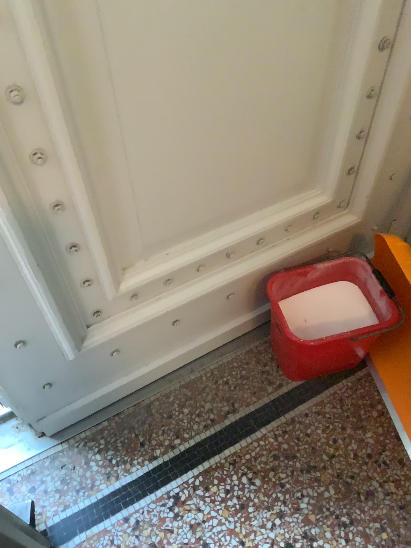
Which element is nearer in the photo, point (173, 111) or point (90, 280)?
point (173, 111)

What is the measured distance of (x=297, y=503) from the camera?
3.66 ft

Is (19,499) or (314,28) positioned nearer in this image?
(314,28)

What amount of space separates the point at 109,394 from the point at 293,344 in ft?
1.73

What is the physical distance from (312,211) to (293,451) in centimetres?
63

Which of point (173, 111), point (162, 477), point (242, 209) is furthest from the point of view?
point (162, 477)

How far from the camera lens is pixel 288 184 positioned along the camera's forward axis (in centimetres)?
109

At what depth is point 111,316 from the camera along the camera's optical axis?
1073 millimetres

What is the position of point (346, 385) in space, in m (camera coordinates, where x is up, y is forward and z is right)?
(-0.34, 1.31, 0.41)

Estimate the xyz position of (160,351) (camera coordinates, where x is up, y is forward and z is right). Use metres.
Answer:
(-0.23, 1.27, -0.12)

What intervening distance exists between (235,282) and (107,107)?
0.63 meters

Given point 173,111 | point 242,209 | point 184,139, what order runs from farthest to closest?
point 242,209, point 184,139, point 173,111

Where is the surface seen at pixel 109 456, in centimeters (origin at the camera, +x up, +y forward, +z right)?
(-50, 120, -25)

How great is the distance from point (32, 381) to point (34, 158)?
59 cm

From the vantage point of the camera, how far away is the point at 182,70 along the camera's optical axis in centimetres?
74

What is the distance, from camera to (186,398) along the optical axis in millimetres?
1303

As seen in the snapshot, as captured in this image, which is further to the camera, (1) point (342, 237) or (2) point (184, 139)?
(1) point (342, 237)

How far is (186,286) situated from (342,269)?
474 mm

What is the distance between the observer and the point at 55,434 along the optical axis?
4.06ft

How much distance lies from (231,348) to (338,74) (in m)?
0.81

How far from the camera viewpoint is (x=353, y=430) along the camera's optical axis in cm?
122

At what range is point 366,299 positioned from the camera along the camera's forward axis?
4.12ft

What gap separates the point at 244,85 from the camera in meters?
0.82
